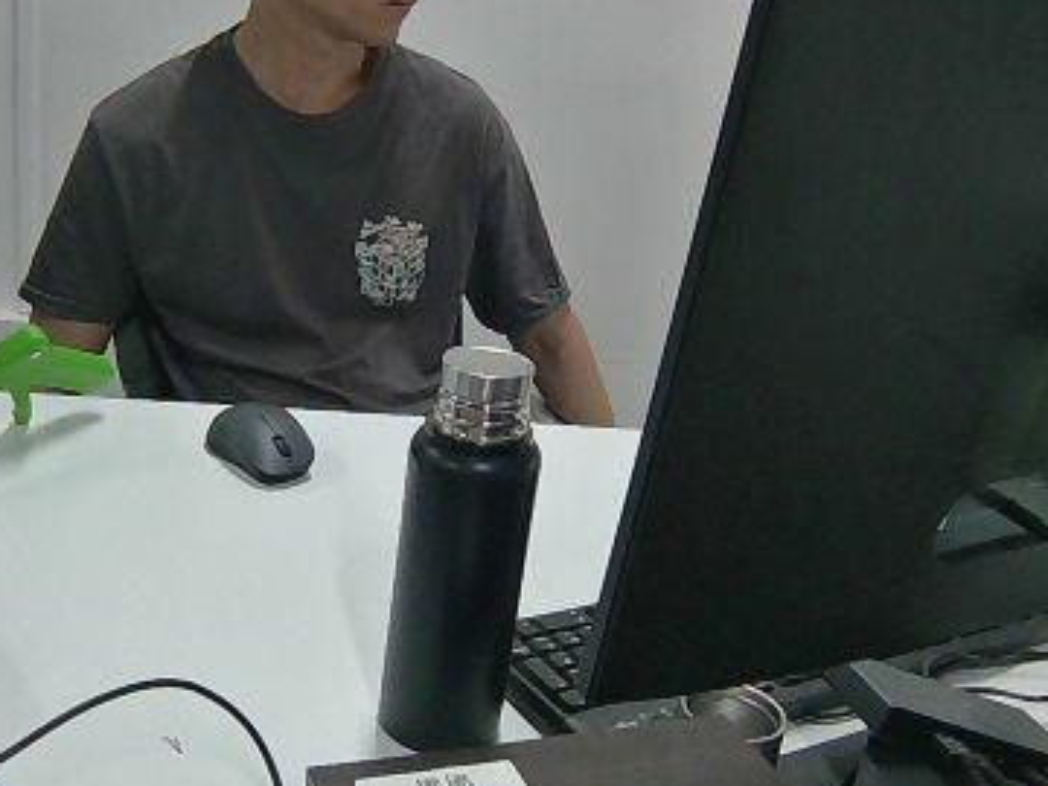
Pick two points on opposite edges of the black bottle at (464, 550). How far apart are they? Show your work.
Real span ≈ 6.6 cm
Opposite edges: (399, 540), (523, 559)
Span in the image = sqrt((523 - 399)^2 + (559 - 540)^2) = 125 px
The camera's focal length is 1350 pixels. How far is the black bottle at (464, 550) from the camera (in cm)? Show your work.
Distance = focal length * real span / span in the image = 1350 * 6.6 / 125 = 71.3 cm
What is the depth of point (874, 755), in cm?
72.1
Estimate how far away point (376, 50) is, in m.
1.380
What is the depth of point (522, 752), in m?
0.654
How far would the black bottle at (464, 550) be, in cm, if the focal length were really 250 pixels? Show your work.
Distance = focal length * real span / span in the image = 250 * 6.6 / 125 = 13.2 cm
